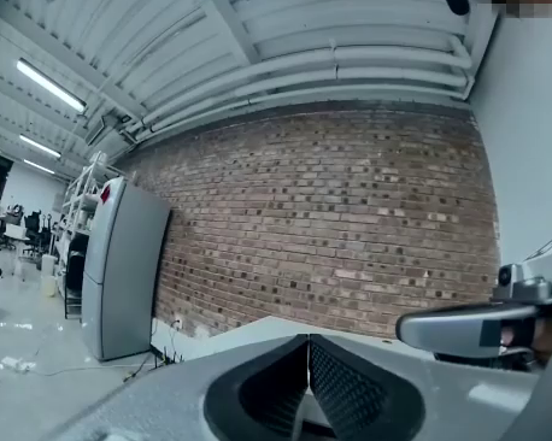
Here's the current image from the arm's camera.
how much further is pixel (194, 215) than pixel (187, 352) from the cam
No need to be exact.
41 centimetres.

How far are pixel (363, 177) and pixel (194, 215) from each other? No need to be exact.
It comes to 145 centimetres.

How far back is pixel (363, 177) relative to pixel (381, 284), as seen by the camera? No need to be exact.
About 25 centimetres further away.

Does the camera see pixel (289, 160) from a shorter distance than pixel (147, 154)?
Yes.

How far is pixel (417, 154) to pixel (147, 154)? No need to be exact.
Somewhere around 338 centimetres.

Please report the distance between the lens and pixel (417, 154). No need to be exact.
Approximately 103 centimetres.

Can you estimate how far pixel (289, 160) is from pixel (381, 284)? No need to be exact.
It comes to 110 centimetres.

